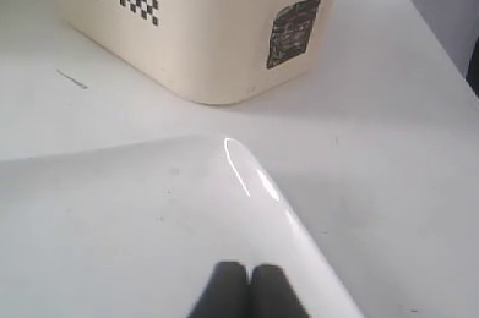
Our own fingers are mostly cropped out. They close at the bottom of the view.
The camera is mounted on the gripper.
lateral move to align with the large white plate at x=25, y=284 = left 113 millimeters
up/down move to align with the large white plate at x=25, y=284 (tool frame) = down 106 millimeters
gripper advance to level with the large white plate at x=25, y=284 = 168 millimeters
